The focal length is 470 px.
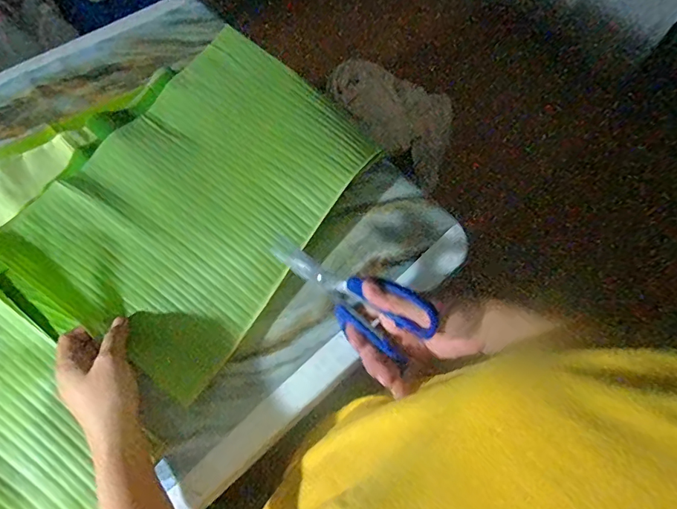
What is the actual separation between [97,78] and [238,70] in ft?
0.631

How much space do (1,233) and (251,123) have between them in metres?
0.302

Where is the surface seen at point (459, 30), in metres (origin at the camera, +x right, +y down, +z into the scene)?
(0.131, -0.246, 0.520)

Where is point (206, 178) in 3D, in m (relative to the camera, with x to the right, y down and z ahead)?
(-0.156, -0.089, 0.535)

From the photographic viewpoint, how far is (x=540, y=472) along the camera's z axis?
0.232 m

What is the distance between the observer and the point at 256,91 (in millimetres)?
586

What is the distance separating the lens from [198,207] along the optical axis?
51.6 cm

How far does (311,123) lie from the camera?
0.568m

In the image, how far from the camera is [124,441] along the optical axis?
1.198 ft

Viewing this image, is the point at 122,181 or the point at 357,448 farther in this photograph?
the point at 122,181

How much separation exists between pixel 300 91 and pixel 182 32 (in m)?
0.219

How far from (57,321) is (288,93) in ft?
1.230

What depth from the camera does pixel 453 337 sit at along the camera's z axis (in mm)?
440

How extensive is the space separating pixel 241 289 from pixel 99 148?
0.256 meters

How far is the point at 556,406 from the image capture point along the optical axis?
255mm

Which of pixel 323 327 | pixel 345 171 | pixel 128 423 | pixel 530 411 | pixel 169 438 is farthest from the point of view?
pixel 345 171

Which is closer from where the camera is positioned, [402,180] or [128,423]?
[128,423]

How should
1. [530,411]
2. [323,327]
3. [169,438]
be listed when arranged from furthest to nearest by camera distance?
[323,327] → [169,438] → [530,411]

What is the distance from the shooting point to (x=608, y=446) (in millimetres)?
227

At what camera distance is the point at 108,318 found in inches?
17.45

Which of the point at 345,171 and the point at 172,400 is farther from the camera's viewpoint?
the point at 345,171

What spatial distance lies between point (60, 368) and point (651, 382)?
1.384 ft

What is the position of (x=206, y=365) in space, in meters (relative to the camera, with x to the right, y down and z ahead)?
(-0.130, 0.108, 0.451)
